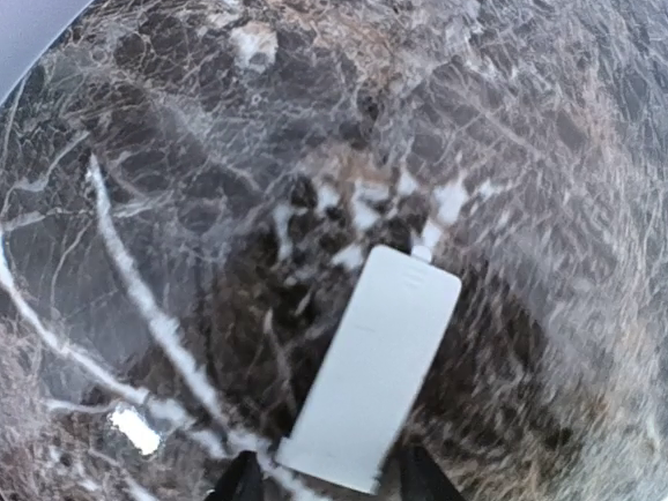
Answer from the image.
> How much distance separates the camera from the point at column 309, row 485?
9.5 centimetres
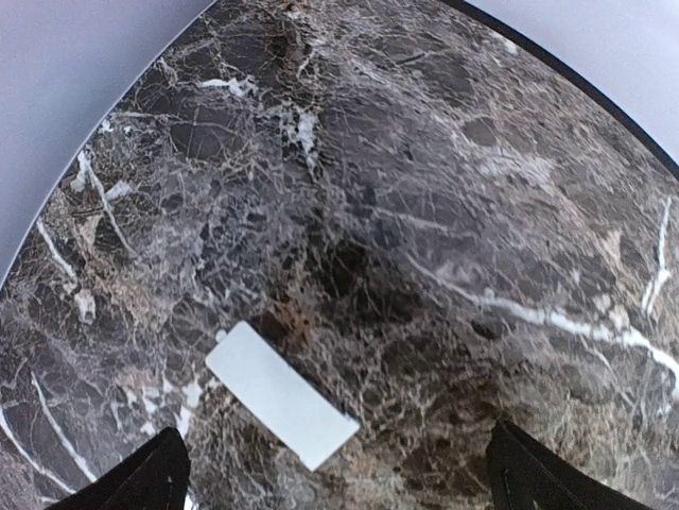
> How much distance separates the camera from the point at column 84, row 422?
13.4 centimetres
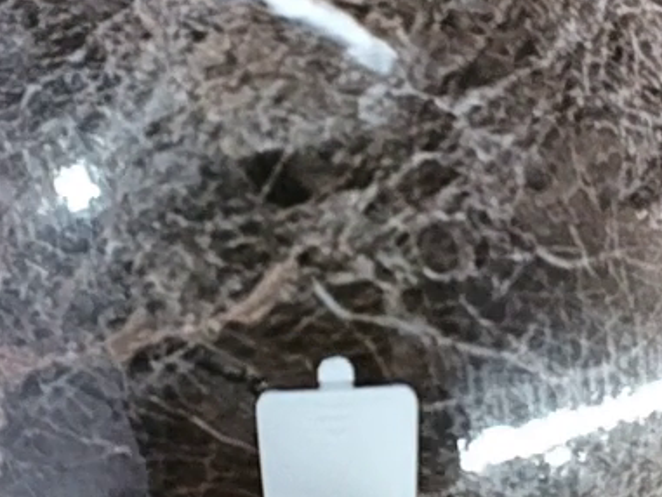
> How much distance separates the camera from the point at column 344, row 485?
8.7 centimetres
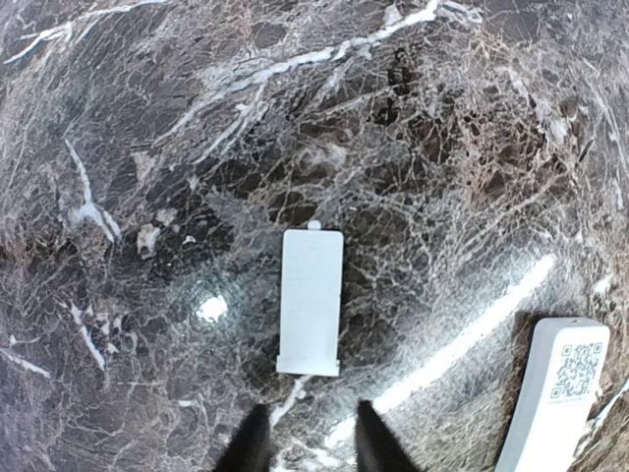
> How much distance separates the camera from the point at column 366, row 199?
13.5 centimetres
